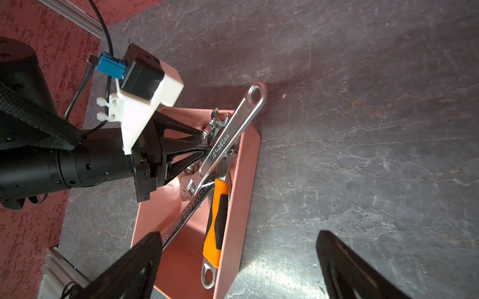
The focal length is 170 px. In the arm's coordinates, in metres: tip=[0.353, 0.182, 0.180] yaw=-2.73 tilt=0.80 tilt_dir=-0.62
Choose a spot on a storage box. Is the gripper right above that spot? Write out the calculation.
Storage box: pixel (178, 281)
Going straight down, the gripper lands at: (292, 206)
Gap right in the image ≈ -0.144 m
Gap up in the image ≈ -0.095 m
Image right, in the arm's axes = (cos(yaw), sin(yaw)) = (cos(-2.73), sin(-2.73)) = (-0.916, -0.400)
Image up, in the arm's axes = (-sin(yaw), cos(yaw)) = (0.400, -0.916)
Move = gap right * image right + gap up * image up = -0.144 * (-0.916, -0.400) + (-0.095) * (0.400, -0.916) = (0.094, 0.145) m
New position = tip + move = (0.353, 0.182) + (0.094, 0.145) = (0.447, 0.327) m
Length of the move = sqrt(0.094^2 + 0.145^2) = 0.173 m
Lined up (within 0.02 m)? 0.173 >= 0.02, so no
